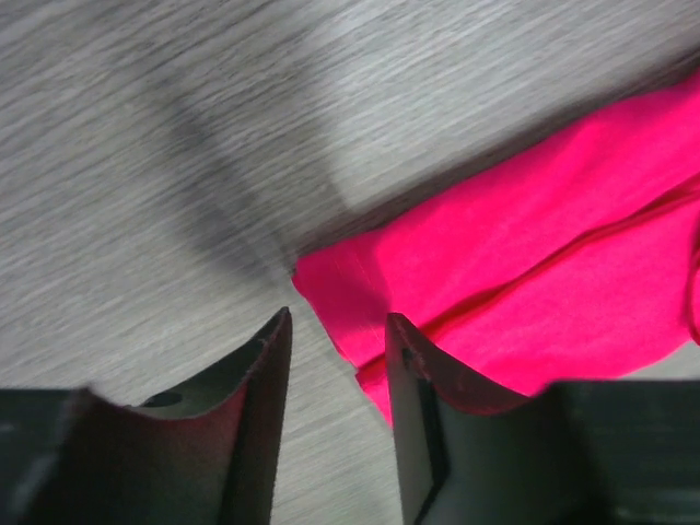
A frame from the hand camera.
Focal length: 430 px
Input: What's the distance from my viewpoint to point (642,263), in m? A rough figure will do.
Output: Maybe 0.18 m.
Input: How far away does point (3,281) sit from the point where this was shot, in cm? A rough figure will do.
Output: I'd estimate 13 cm.
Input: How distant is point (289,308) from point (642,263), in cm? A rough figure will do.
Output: ~15 cm
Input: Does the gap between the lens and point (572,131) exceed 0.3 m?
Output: nope
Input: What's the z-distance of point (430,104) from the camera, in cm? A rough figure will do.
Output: It's roughly 13 cm from the lens.
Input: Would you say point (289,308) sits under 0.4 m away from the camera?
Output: yep
